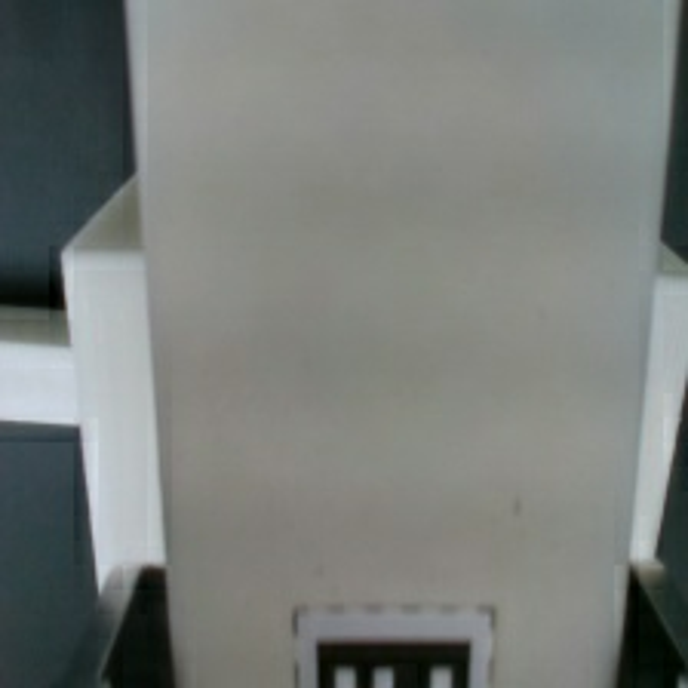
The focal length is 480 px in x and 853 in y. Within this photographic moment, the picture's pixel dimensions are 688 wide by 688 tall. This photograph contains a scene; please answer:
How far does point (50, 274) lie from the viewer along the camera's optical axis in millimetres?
228

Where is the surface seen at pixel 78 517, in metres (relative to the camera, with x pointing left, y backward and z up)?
(0.132, -0.238, -0.049)

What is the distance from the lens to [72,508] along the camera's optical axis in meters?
0.237

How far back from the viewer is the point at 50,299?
0.229 metres

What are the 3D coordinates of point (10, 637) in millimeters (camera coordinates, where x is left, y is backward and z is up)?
(173, -247, -86)

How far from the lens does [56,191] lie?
0.732 feet

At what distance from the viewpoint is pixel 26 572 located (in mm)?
242

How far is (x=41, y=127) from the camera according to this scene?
21.8 centimetres

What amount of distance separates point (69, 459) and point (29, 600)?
52 mm

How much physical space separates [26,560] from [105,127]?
12.8 cm

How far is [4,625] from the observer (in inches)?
9.65

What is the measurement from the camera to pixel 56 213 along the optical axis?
22.5 cm

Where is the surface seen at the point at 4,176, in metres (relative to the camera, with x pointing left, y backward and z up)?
(0.155, -0.219, 0.041)

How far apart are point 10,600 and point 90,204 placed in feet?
0.400

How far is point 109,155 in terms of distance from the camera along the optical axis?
22.2 centimetres
